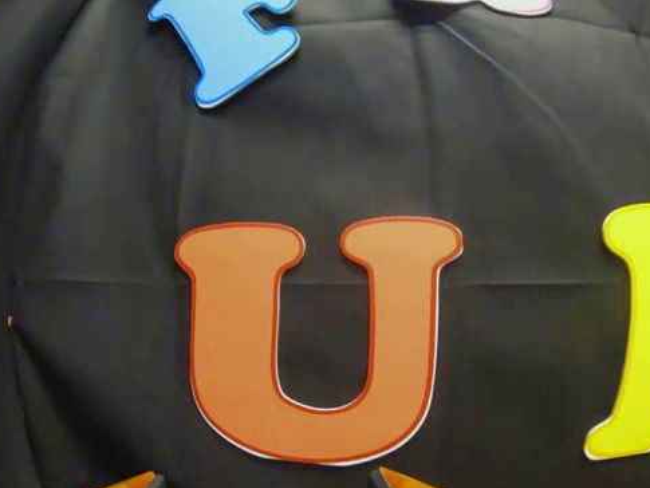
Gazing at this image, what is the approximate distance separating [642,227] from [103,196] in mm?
603

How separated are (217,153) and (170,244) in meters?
0.133

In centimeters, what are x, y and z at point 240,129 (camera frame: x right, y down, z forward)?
(-9.6, -15.6, 48.4)

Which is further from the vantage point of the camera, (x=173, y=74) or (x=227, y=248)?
(x=173, y=74)

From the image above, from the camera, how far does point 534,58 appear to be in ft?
1.381

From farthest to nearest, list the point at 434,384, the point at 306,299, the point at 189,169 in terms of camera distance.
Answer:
the point at 189,169 → the point at 306,299 → the point at 434,384

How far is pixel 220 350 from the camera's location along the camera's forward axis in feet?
1.381

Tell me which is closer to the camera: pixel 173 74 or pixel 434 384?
pixel 434 384

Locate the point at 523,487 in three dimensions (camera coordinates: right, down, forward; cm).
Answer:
(20.9, 26.4, 33.0)

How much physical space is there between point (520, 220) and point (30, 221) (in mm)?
574

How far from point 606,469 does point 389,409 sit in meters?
0.254

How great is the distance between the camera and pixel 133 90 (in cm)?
51.2

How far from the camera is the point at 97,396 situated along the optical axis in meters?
0.419

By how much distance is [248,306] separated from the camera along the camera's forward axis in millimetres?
427

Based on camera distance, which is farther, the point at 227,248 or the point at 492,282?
the point at 227,248

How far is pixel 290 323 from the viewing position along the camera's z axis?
41.6 centimetres

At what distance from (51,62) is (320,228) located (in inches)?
20.50

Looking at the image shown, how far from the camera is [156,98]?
20.16 inches

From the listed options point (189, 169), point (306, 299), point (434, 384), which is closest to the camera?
point (434, 384)

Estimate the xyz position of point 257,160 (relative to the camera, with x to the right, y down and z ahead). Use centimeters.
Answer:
(-7.3, -10.8, 46.9)

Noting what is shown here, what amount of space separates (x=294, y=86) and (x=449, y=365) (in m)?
0.388

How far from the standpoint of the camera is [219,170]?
475 millimetres

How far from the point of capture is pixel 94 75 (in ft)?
1.681
